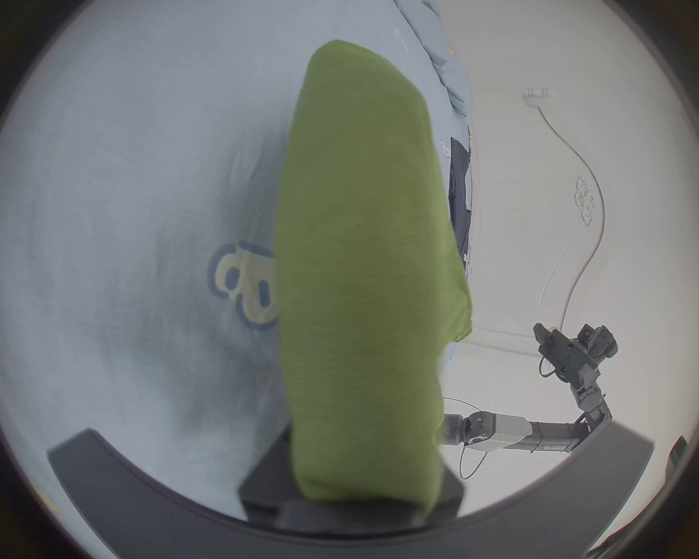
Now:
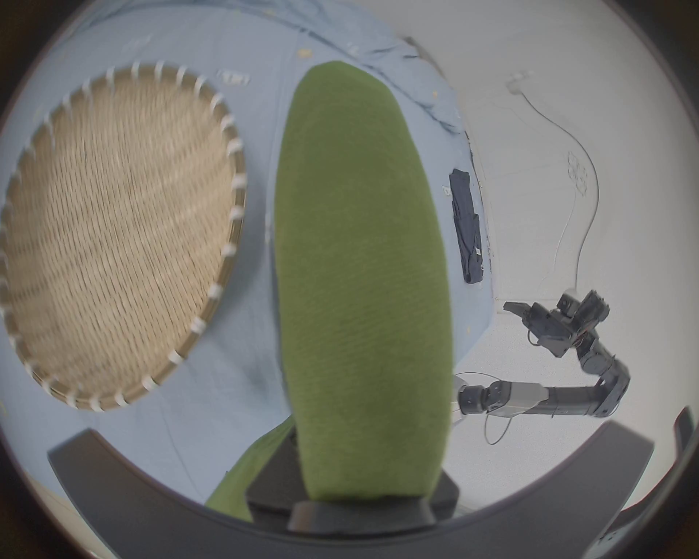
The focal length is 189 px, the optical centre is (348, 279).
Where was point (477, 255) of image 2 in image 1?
[464, 260]
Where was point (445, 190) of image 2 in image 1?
[445, 150]
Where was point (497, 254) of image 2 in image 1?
[476, 274]
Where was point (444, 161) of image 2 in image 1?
[446, 121]
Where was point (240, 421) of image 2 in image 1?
out of view
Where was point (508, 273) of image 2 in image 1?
[487, 296]
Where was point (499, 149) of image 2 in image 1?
[502, 154]
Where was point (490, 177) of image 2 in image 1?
[486, 181]
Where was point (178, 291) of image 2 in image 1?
out of view
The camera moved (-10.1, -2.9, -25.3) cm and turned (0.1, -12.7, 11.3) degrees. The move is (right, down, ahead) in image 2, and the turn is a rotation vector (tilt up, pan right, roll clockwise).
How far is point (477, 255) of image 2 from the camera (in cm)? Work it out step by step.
In image 1: (464, 260)
Lens distortion: too large to triangulate
Depth: about 64.6 cm
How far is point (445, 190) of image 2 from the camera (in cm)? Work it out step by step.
In image 1: (445, 150)
Lens distortion: too large to triangulate
Depth: about 52.5 cm
